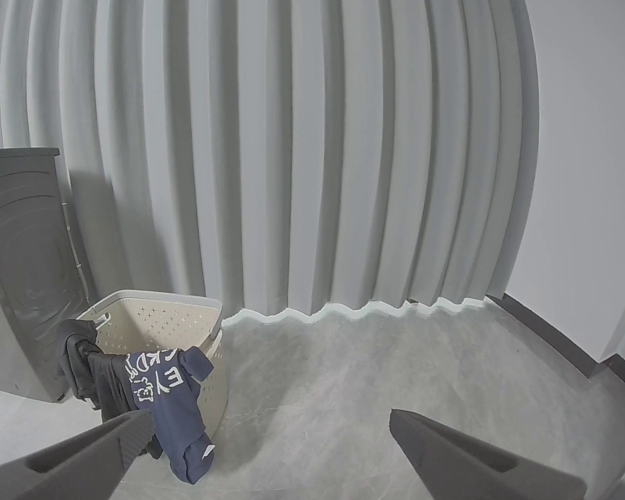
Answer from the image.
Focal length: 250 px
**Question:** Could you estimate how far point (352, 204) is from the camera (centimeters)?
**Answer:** The depth is 111.2 centimeters.

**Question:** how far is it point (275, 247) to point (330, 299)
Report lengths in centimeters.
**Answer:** 41.4 centimeters or so.

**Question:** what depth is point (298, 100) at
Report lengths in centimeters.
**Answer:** It's about 94.5 centimeters away.

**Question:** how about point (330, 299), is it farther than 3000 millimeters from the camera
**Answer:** No

